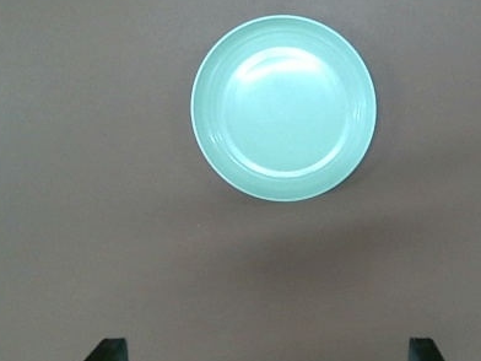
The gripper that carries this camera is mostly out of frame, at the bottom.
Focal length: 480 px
Robot, how far forward along the gripper's axis is the green plate at pixel (285, 108) from your fingertips?
A. 10 cm
B. 37 cm
C. 19 cm
B.

Where is the green plate at pixel (285, 108) vertically relative to where my hand is pointing, in the wrist camera image?
A. down by 10 cm
B. up by 10 cm
B.

